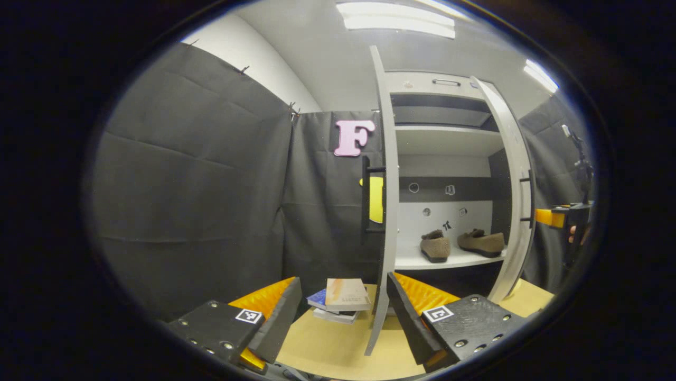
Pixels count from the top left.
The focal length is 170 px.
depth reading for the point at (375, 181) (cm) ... 108.9
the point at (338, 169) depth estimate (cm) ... 116.1
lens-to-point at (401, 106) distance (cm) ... 57.1
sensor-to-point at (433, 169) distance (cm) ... 69.2
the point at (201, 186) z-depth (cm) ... 59.3
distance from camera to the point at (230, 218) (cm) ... 74.1
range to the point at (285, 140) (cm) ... 116.6
